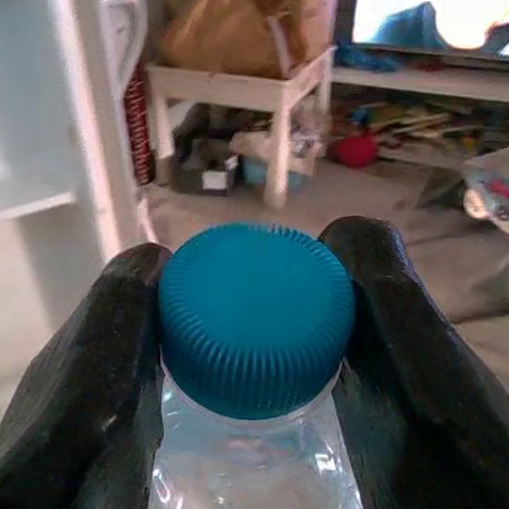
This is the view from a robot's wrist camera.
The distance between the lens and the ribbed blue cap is 7.3 cm.
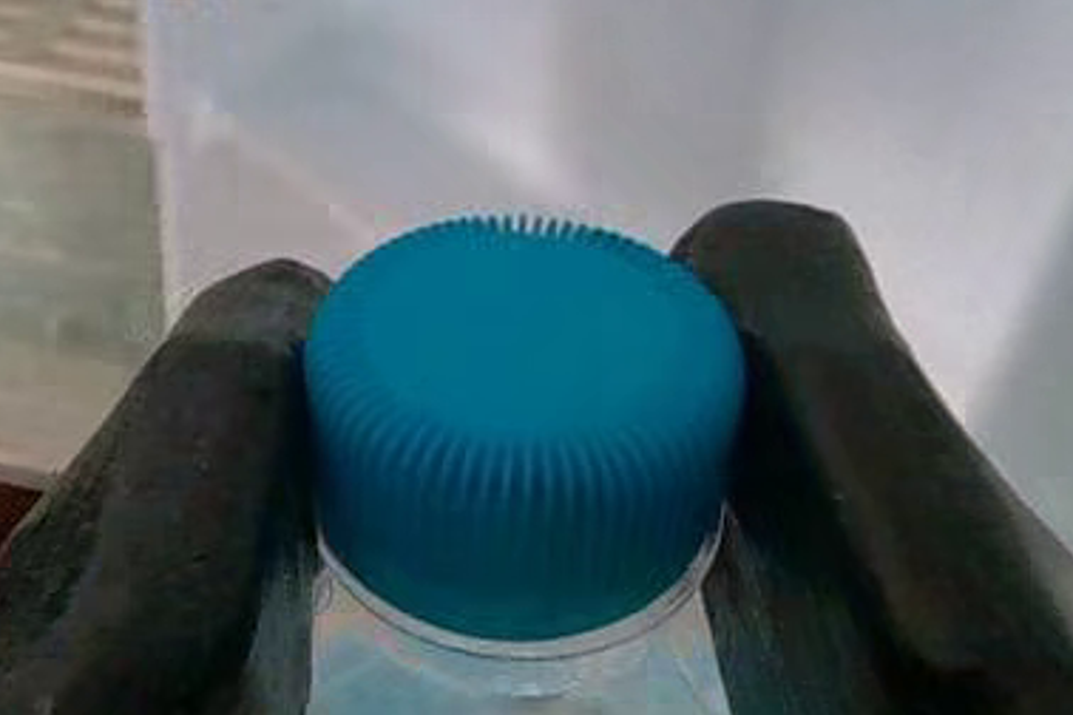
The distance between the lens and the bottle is 7.6 cm.
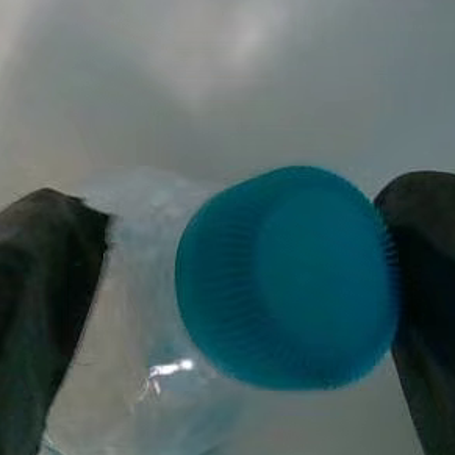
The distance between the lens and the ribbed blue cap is 7.8 cm.
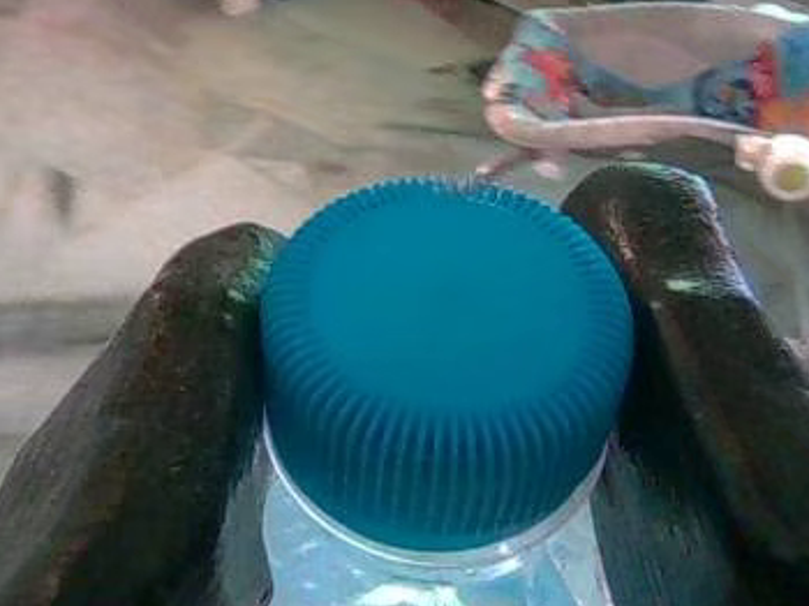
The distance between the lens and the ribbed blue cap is 7.4 cm.
